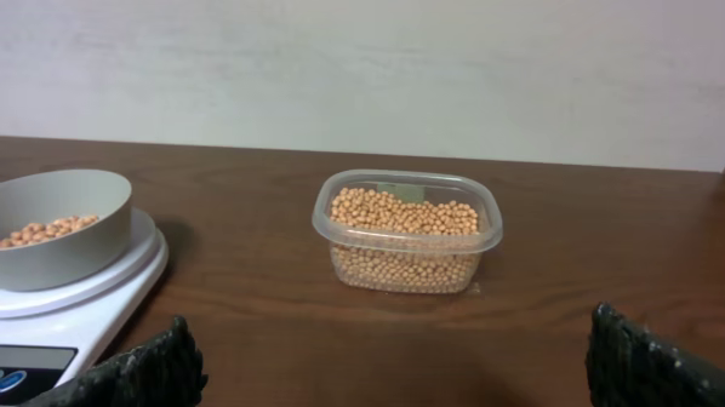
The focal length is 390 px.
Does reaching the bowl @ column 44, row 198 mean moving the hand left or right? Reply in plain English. For the bowl @ column 44, row 198, it's left.
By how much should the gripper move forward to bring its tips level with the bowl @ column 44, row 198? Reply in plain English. Roughly 9.2 in ahead of the tips.
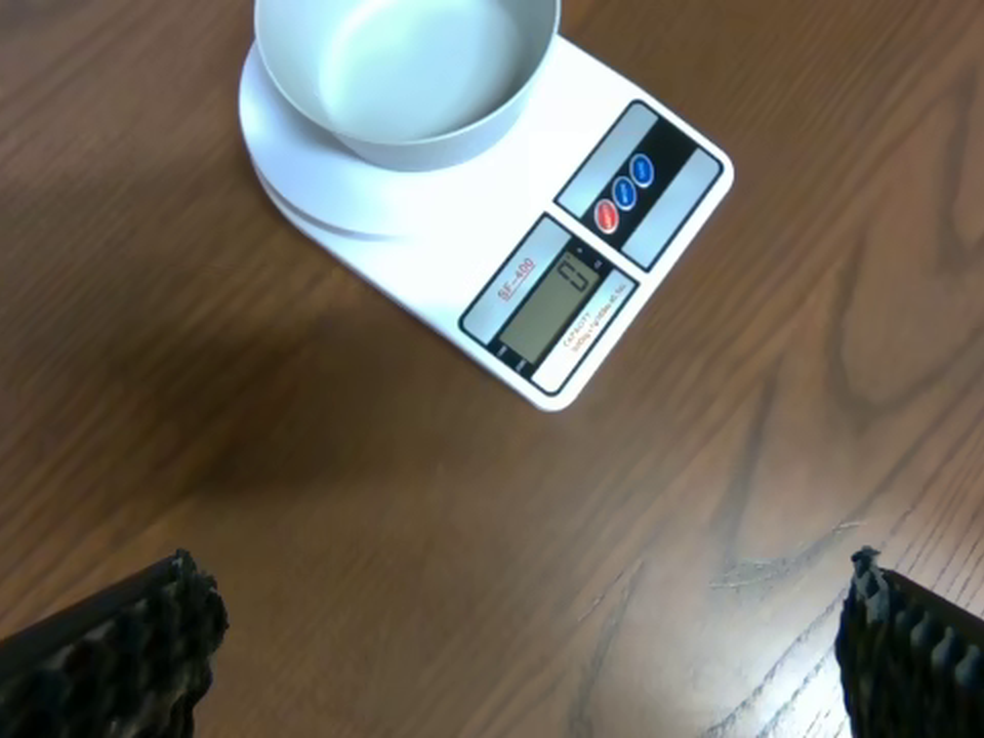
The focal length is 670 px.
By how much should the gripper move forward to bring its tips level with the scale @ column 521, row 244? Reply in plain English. Roughly 8.9 in ahead of the tips.
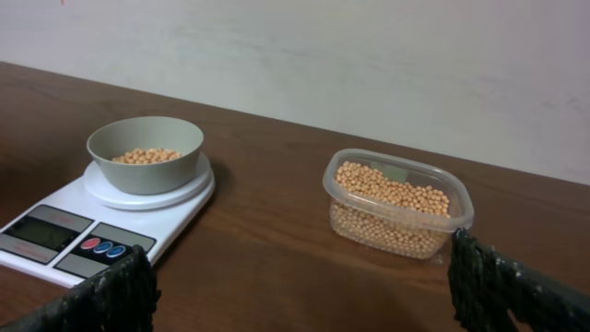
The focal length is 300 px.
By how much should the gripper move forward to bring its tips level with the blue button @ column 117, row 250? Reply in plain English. Roughly 5.7 in ahead of the tips.
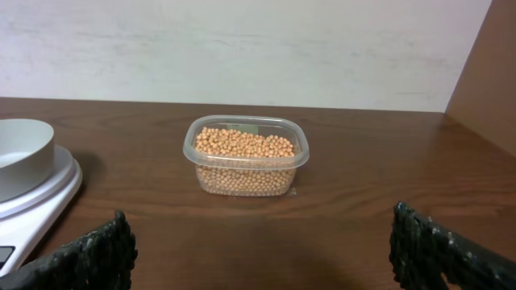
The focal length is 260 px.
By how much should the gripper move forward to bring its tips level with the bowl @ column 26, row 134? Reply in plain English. Roughly 8.7 in ahead of the tips.
